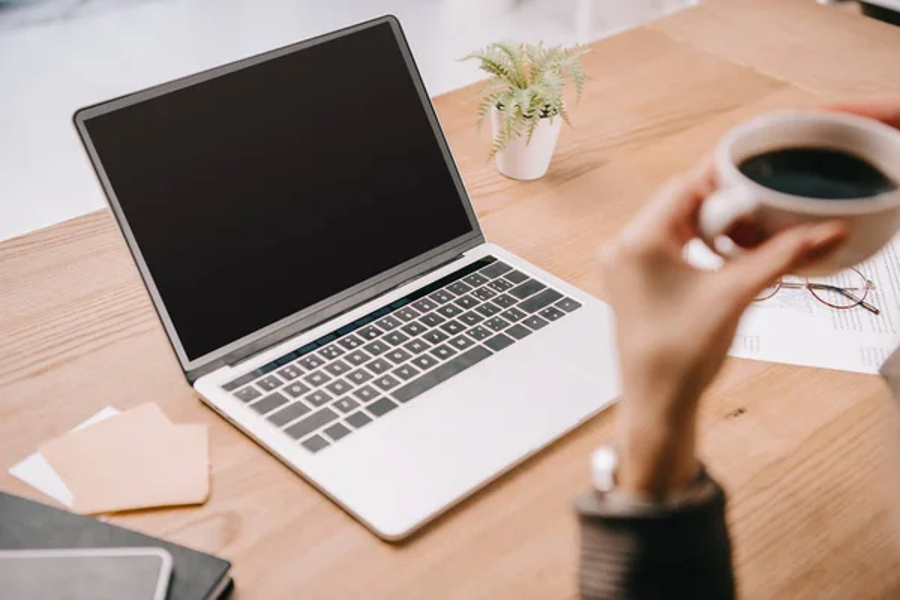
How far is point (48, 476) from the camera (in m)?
0.739
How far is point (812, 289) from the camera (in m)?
0.985
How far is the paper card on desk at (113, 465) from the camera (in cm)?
75.2
